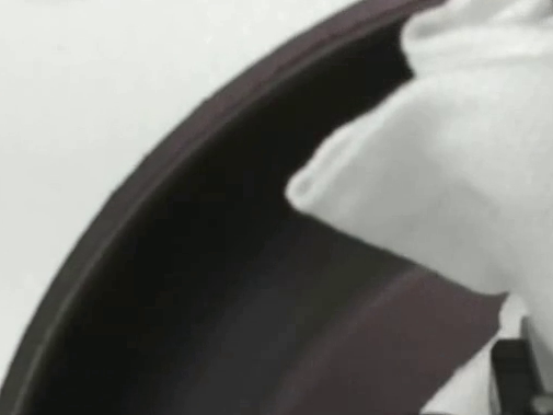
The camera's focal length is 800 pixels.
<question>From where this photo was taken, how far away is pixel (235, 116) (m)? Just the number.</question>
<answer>0.156</answer>
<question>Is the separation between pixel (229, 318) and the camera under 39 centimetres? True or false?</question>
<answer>True.</answer>
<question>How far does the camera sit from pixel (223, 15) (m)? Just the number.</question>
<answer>0.235</answer>
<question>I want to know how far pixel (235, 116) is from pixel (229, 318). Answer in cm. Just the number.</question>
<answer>5.5</answer>
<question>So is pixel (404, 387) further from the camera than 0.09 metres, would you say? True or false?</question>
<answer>True.</answer>
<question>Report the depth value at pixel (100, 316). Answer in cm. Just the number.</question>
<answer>17.5</answer>
